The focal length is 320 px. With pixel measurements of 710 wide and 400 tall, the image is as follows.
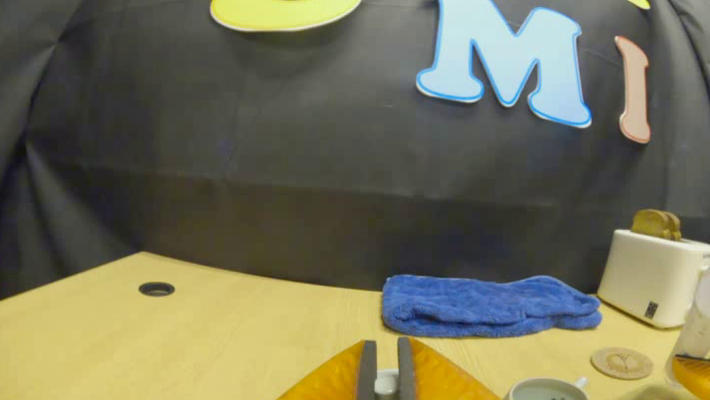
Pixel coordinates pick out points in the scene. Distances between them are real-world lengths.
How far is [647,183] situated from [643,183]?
0.017 m

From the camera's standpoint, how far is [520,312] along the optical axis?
39.7 cm

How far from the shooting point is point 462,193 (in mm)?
535

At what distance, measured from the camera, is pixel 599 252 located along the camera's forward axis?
21.16 inches

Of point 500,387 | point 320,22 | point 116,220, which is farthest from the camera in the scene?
point 116,220

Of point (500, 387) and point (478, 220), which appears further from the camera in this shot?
point (478, 220)

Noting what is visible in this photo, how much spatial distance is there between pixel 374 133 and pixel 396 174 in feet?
0.285

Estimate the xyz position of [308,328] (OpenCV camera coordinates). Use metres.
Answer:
(-0.062, 0.187, 0.375)

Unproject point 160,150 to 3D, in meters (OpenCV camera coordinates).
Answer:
(-0.367, -0.104, 0.510)

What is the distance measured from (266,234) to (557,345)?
506 mm

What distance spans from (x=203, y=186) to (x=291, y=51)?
316 millimetres

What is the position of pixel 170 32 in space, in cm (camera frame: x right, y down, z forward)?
(-38.5, -38.4, 48.1)

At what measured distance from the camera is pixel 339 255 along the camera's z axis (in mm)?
545

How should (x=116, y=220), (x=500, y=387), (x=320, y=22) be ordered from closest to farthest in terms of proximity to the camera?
(x=500, y=387)
(x=320, y=22)
(x=116, y=220)

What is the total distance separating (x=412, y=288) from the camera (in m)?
0.506

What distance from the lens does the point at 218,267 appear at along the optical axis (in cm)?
55.3

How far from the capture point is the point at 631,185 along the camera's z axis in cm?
52.2

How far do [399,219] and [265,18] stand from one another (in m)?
0.490

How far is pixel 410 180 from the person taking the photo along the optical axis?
53.2cm

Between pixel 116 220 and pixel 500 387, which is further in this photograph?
pixel 116 220

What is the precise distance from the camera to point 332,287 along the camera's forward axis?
554 mm

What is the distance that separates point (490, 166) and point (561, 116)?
20.4 centimetres
